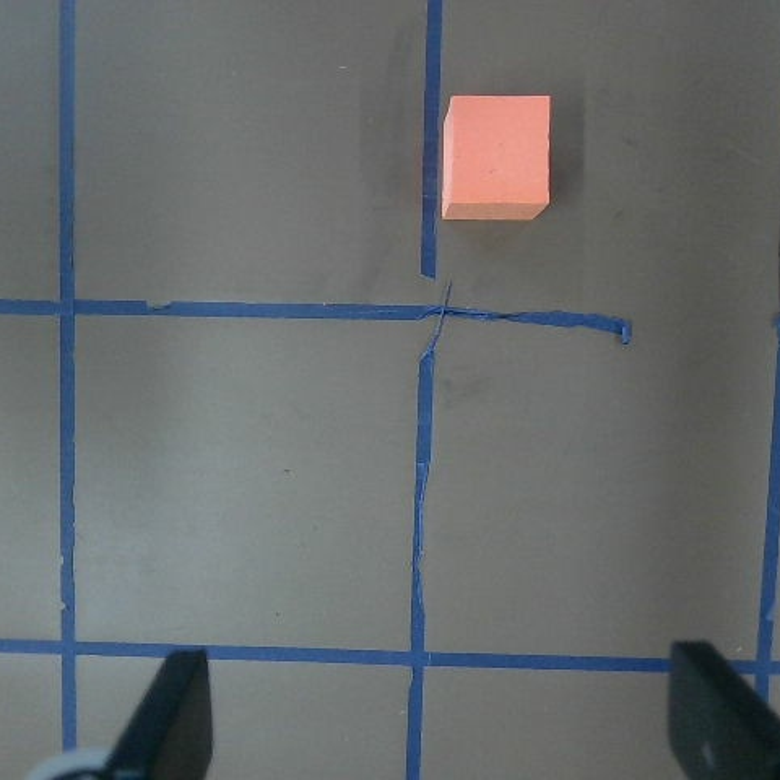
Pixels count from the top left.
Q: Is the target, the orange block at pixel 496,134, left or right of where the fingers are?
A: Right
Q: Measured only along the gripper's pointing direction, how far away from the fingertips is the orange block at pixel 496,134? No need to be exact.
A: Around 0.29 m
